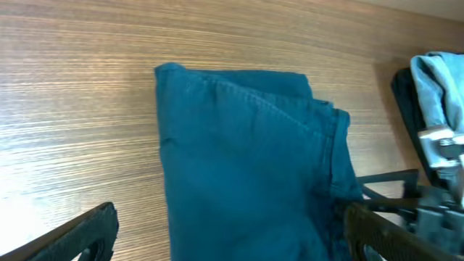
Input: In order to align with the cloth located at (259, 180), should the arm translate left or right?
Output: right
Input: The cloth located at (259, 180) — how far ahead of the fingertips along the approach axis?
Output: about 0.161 metres
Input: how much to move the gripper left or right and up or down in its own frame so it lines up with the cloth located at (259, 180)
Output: right 0.034 metres, down 0.109 metres
